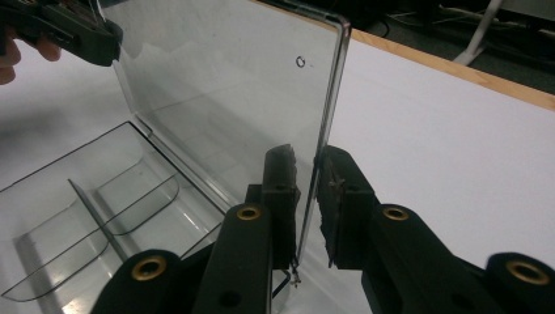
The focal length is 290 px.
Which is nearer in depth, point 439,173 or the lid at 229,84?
the lid at 229,84
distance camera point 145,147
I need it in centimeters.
27.7 centimeters
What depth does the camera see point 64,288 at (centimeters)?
19.1 centimeters
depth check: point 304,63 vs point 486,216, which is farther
point 486,216
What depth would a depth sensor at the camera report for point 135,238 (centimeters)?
21.2 centimeters
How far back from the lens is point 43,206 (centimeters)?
23.7 centimeters
